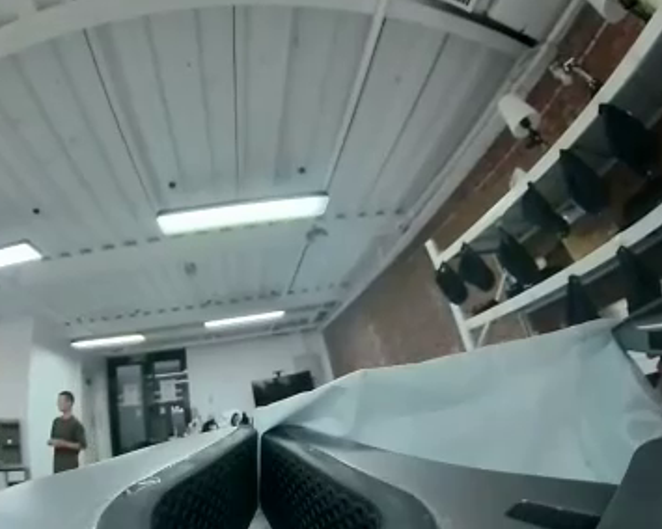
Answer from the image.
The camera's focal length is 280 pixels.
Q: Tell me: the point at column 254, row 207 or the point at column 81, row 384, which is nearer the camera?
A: the point at column 254, row 207
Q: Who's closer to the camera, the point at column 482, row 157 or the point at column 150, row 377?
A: the point at column 482, row 157
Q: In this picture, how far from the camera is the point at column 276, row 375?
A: roughly 4.76 meters
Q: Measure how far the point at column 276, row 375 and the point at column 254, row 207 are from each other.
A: roughly 3.81 meters
